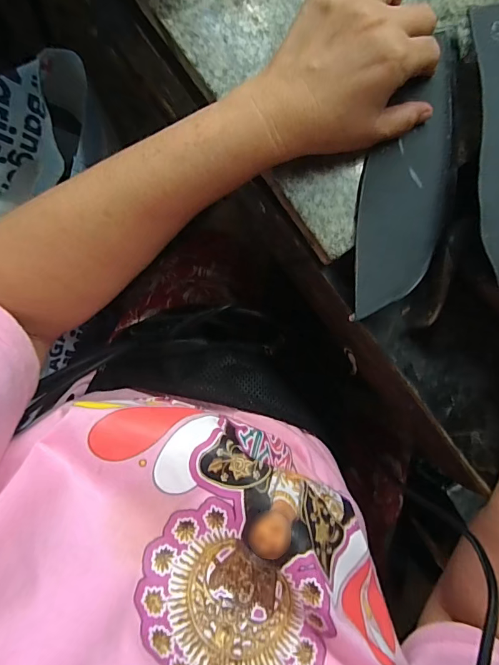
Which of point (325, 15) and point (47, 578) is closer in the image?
point (47, 578)

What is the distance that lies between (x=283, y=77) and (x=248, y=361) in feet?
0.72

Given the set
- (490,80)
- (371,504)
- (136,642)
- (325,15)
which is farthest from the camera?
(371,504)

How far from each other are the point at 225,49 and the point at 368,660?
373mm

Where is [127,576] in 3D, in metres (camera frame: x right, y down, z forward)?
(-0.059, 0.118, 0.202)

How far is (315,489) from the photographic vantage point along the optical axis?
248 mm

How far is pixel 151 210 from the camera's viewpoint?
23.3cm

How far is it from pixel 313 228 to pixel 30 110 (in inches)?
14.40

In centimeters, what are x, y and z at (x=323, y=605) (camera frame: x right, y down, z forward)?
(3.9, 13.8, 20.5)

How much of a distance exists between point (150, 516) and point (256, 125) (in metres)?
0.23

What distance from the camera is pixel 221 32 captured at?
0.26 metres

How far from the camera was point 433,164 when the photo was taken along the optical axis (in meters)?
0.27

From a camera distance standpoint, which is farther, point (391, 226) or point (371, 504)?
point (371, 504)

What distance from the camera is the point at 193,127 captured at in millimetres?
226

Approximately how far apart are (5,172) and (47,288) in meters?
0.30

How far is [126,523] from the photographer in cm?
21.8

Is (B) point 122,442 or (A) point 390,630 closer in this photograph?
(B) point 122,442

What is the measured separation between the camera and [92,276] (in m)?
0.25

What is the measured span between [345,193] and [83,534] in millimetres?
258

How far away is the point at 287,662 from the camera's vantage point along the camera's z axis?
206 mm

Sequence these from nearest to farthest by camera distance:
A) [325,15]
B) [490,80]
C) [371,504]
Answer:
1. [325,15]
2. [490,80]
3. [371,504]

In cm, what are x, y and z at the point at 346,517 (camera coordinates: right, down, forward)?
(6.2, 11.6, 25.0)

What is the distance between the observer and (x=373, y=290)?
258mm
